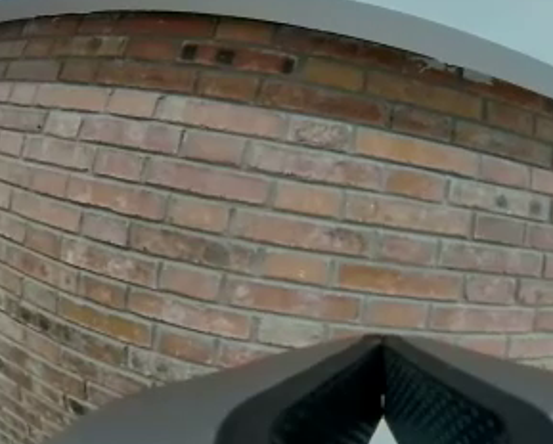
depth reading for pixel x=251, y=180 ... 499 mm
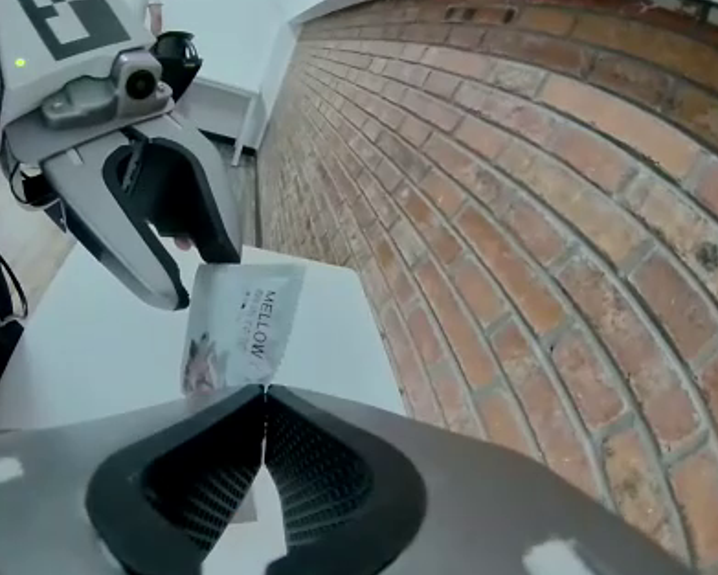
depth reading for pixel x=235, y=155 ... 2286 mm
